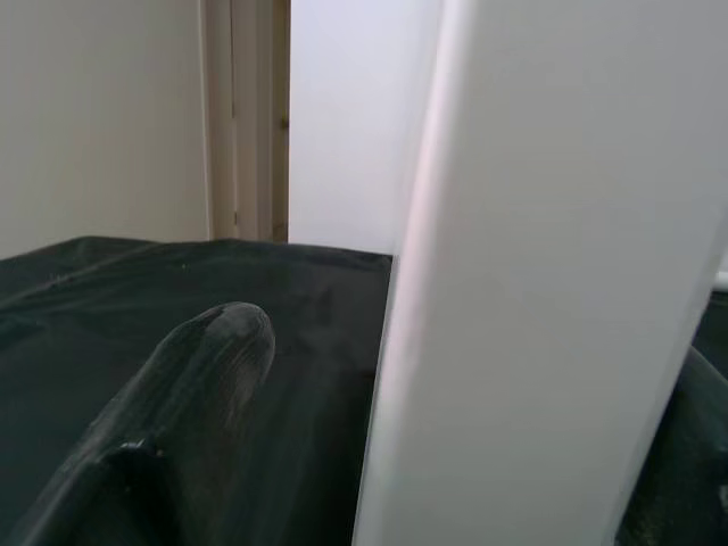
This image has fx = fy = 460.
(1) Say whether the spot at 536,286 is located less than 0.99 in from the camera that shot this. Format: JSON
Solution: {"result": false}
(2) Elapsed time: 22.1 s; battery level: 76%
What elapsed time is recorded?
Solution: 22.1 s
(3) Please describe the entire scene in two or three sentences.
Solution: A smooth white object with a rounded edge fills much of the view, with a dark gripper finger to its left and another dark shape at the right edge. Behind them is a surface covered in black material. In the background are pale walls and a doorway with a partly visible door.
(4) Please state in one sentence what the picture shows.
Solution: The picture shows a large, smooth white object standing between dark gripper fingers, with a black-covered surface and pale walls behind it.
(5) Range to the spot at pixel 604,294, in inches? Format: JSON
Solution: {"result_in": 2.4}
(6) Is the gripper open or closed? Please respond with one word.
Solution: Open
